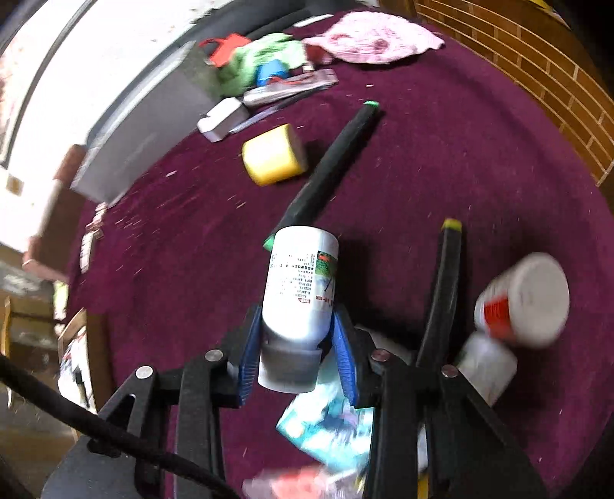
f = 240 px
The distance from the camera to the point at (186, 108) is 23.7 cm.
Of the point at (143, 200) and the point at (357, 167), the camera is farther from the point at (143, 200).
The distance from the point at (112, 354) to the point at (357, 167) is 34.7 cm.
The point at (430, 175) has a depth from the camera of 13.2 cm.
